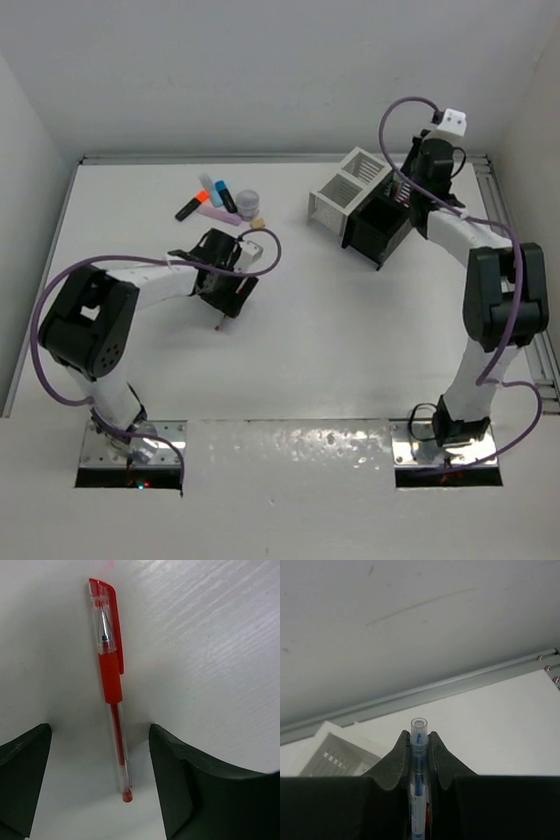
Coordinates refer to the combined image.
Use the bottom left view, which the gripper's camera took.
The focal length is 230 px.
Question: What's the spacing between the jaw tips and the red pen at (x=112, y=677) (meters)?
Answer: 0.039 metres

